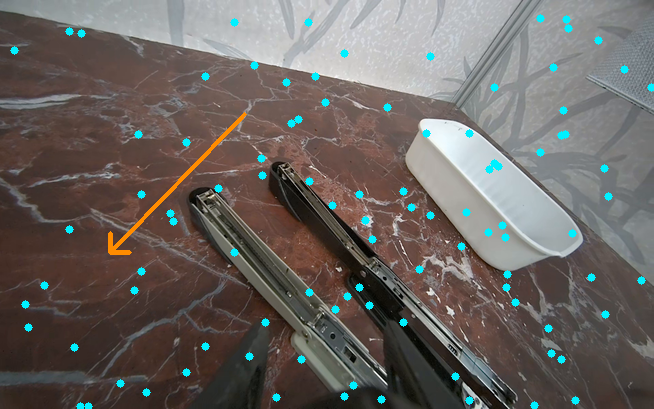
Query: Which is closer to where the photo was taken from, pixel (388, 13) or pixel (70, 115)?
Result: pixel (70, 115)
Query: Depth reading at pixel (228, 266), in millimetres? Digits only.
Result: 195
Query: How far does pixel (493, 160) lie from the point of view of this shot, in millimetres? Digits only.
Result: 403
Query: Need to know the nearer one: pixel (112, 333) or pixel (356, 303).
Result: pixel (112, 333)
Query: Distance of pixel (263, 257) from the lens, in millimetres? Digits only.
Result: 182
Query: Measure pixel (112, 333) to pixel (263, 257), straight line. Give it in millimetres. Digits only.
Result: 101
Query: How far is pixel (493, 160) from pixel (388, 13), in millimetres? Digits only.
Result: 379
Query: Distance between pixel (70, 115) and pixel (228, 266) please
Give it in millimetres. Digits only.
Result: 227
